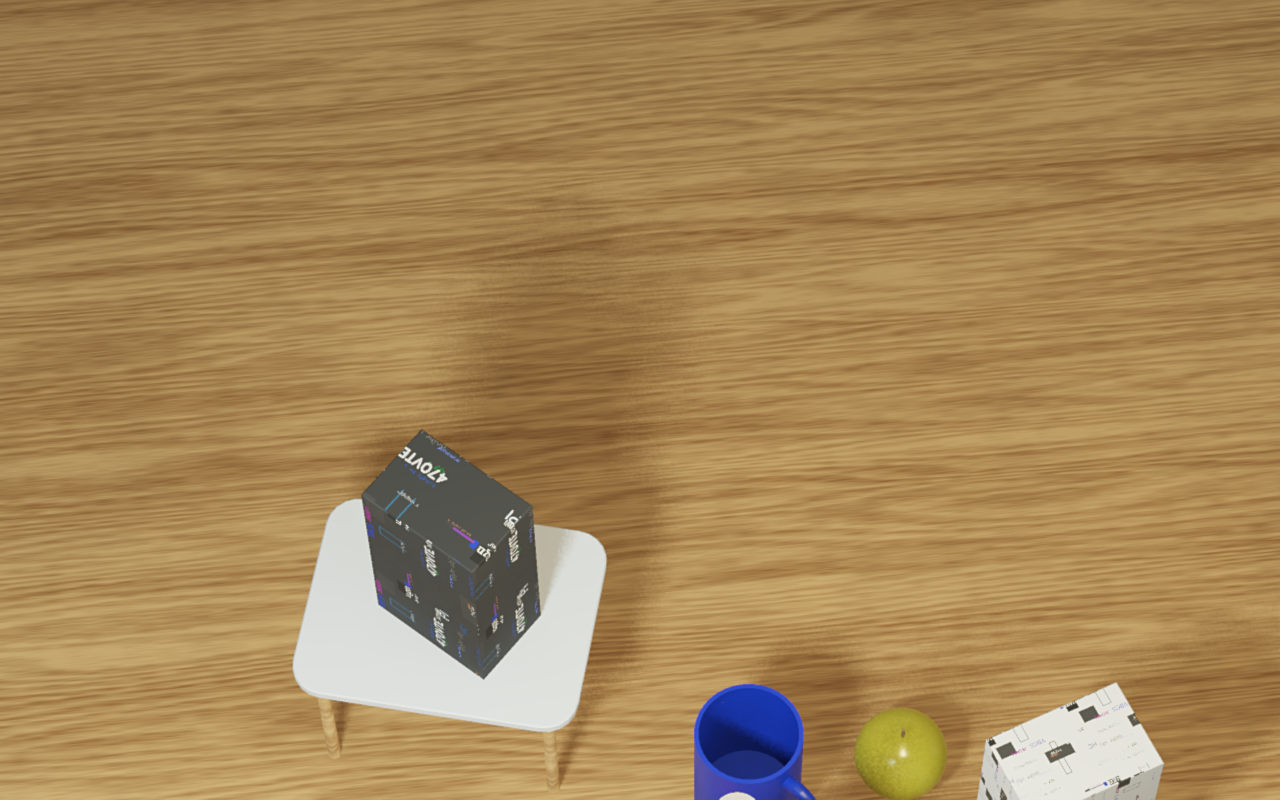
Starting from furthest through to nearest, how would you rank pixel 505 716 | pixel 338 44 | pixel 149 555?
pixel 338 44
pixel 149 555
pixel 505 716

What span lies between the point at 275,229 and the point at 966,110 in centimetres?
54.2

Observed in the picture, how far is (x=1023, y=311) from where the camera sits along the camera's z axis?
298.3 cm

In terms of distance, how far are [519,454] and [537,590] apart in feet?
0.871

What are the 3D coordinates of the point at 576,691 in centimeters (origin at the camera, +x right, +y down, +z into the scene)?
(-4.3, 19.7, 268.6)

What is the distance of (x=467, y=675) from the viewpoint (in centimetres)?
269.3

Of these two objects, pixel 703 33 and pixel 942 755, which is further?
pixel 703 33

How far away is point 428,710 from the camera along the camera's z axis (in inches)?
105.55

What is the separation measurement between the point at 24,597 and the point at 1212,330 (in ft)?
2.961

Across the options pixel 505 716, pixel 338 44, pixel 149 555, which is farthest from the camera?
pixel 338 44

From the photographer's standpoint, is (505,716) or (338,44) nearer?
(505,716)

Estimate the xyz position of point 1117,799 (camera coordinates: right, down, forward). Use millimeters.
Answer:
(317, 265, 2632)

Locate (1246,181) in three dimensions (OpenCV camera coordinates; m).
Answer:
(0.465, -0.167, 3.037)

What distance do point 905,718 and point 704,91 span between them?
1.913ft

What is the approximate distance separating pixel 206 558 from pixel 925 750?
0.548 metres

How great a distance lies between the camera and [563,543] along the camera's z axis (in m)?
2.742

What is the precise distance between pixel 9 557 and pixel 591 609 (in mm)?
462

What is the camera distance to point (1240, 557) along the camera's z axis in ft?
9.441

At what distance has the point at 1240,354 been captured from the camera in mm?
2962

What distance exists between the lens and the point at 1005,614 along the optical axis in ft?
9.374

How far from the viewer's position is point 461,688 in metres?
2.688

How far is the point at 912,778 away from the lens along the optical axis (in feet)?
8.999
